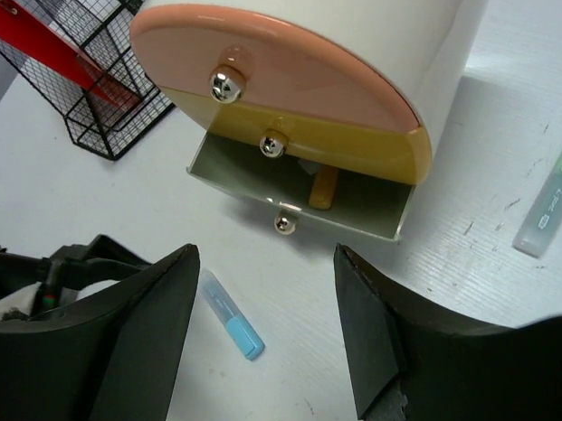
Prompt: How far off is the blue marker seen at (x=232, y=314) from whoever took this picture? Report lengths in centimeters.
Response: 38.8 centimeters.

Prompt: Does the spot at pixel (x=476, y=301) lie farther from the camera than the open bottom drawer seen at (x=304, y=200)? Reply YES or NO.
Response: NO.

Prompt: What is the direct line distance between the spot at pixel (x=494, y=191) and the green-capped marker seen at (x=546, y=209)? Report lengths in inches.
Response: 1.7 inches.

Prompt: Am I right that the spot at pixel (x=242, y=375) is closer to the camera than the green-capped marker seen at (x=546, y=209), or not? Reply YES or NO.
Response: NO.

